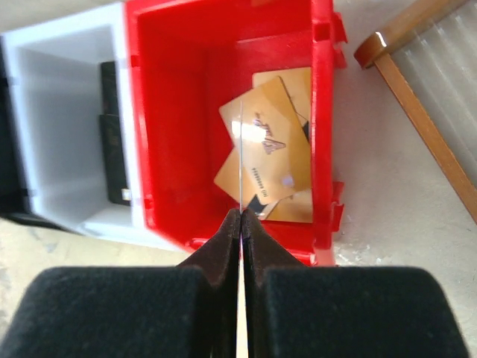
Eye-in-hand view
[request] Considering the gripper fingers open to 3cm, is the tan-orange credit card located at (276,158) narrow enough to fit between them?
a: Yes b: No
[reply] b
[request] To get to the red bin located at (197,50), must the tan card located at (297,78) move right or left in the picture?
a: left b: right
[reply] a
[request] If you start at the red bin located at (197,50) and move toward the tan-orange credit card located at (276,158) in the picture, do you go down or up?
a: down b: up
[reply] a
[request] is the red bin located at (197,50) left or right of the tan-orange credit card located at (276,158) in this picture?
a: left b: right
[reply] a
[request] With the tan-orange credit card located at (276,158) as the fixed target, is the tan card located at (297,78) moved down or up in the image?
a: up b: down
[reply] b
